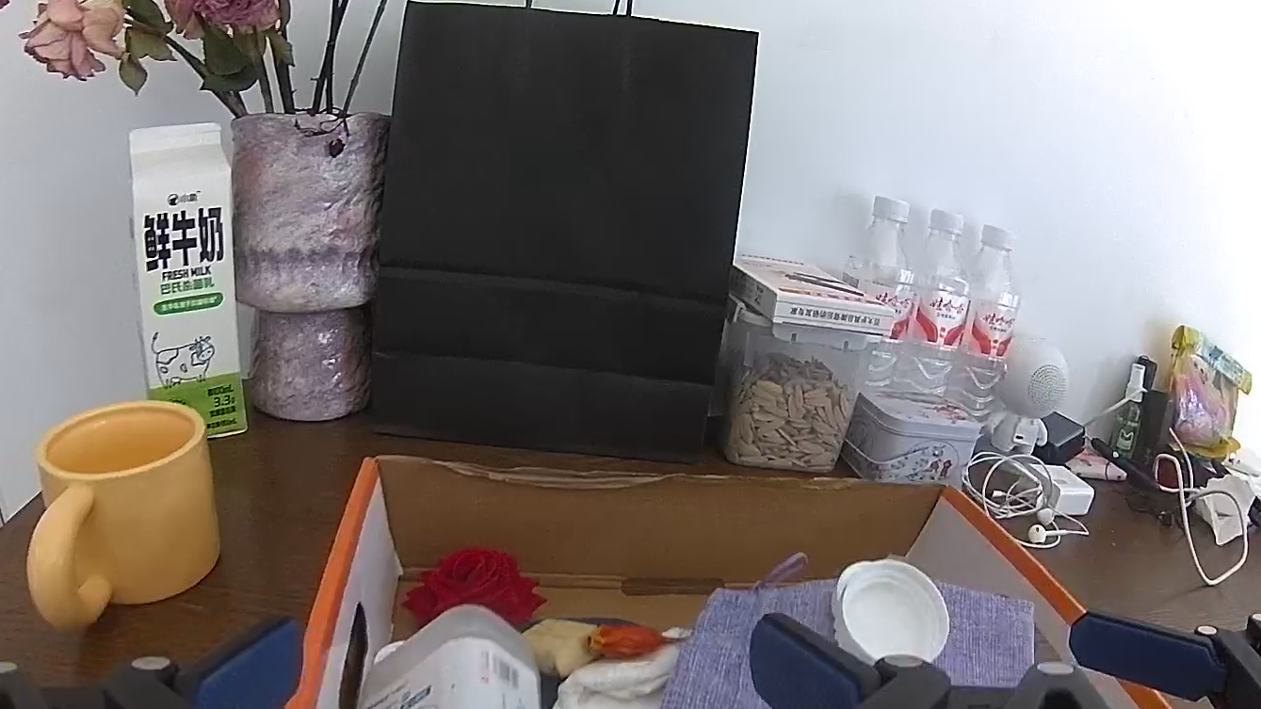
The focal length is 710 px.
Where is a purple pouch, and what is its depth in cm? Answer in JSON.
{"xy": [993, 637], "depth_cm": 21.9}
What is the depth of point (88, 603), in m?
0.281
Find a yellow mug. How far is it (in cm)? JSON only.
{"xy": [125, 505], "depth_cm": 29.0}
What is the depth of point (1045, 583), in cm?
26.9
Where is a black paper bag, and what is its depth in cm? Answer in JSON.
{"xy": [558, 233], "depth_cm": 47.7}
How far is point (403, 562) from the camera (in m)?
0.359
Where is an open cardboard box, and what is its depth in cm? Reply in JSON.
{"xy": [931, 513], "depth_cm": 36.5}
